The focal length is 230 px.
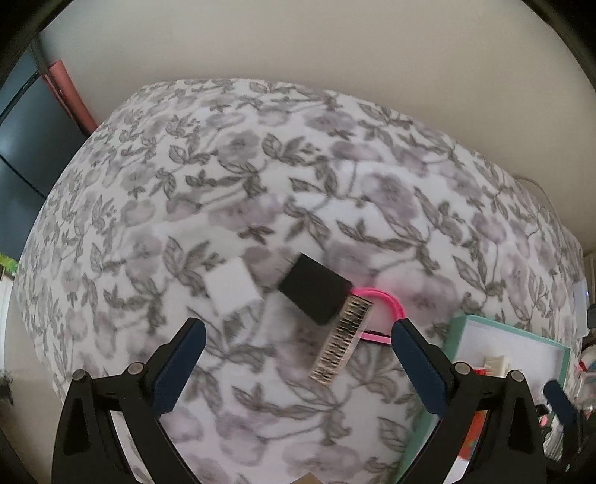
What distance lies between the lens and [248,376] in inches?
7.24

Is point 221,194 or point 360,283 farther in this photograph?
point 221,194

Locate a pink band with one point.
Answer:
(384, 308)

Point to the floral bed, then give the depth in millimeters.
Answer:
(260, 179), 255 millimeters

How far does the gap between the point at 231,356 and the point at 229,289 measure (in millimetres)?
64

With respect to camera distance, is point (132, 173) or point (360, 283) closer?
point (360, 283)

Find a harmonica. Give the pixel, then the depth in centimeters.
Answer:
[342, 344], 16.8 centimeters

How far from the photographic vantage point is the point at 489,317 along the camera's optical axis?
0.181 m

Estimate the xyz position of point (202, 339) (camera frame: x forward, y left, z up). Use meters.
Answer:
(0.100, 0.046, -0.041)

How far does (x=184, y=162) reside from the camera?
0.901ft

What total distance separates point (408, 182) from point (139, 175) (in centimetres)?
38.1

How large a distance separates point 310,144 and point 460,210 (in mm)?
214

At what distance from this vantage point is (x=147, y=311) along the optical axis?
0.205 m

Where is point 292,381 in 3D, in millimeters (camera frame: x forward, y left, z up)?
(182, 4, -112)

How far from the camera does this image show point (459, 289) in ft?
0.619

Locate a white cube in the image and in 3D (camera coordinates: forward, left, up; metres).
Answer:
(231, 289), at (0.188, 0.056, -0.028)

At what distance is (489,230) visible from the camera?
22.2cm

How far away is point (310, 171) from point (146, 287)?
9.08 inches

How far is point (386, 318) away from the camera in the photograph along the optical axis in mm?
196

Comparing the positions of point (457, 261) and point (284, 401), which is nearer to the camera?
point (284, 401)

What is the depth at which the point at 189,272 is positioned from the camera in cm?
21.9

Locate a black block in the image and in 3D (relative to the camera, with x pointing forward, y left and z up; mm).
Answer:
(315, 291), at (179, -14, -28)
